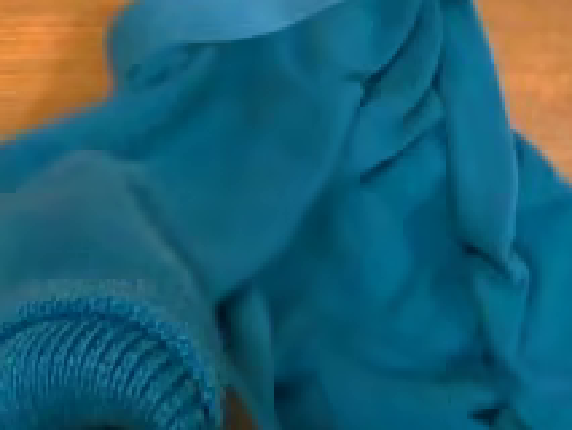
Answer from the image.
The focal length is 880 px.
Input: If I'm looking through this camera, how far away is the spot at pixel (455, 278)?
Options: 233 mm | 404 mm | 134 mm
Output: 404 mm
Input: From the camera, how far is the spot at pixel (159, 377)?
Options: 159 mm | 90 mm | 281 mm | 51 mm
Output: 90 mm
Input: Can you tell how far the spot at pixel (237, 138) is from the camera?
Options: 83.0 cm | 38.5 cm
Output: 38.5 cm
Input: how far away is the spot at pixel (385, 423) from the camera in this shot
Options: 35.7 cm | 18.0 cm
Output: 35.7 cm
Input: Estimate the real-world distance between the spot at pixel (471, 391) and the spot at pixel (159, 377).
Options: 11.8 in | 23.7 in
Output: 11.8 in
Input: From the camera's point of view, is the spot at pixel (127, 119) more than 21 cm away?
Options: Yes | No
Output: Yes
